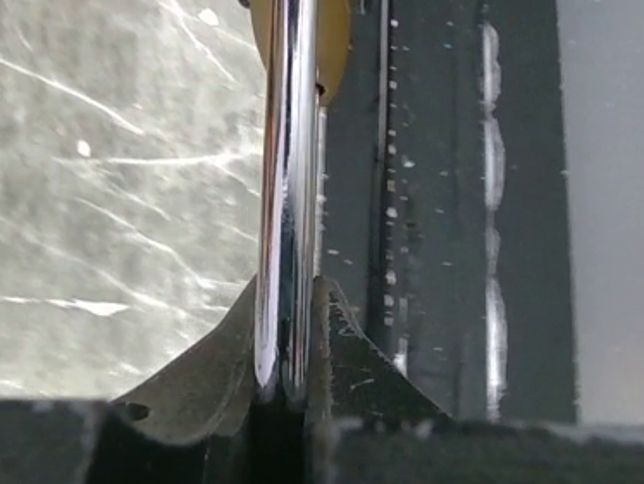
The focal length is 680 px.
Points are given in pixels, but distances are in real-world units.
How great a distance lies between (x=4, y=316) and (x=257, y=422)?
307 millimetres

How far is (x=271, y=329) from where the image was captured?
92 millimetres

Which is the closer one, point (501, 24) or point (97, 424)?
point (97, 424)

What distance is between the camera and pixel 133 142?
37.4 centimetres

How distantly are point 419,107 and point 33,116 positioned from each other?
222 millimetres

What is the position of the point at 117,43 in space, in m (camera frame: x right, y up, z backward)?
(-0.117, 0.113, -0.380)

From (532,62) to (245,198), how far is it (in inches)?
8.13

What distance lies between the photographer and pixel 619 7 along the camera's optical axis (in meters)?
0.450

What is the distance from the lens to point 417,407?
8.0cm

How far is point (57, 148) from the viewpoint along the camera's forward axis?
14.37 inches

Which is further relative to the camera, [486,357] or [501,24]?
[501,24]

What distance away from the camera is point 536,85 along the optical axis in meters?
0.427

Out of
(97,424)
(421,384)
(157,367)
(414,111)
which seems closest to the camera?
(97,424)

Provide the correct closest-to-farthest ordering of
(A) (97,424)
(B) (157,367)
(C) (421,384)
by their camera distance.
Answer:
1. (A) (97,424)
2. (B) (157,367)
3. (C) (421,384)

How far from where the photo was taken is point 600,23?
1.458ft

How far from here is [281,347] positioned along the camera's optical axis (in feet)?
0.299

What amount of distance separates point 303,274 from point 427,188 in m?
0.318

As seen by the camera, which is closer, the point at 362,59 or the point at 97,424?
the point at 97,424

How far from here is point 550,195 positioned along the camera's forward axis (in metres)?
0.416

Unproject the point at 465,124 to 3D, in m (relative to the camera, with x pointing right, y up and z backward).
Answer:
(0.089, 0.073, -0.413)

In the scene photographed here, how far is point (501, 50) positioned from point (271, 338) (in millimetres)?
380

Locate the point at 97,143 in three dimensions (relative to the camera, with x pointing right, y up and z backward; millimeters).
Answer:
(-124, 54, -370)

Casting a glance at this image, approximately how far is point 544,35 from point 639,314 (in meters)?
0.188
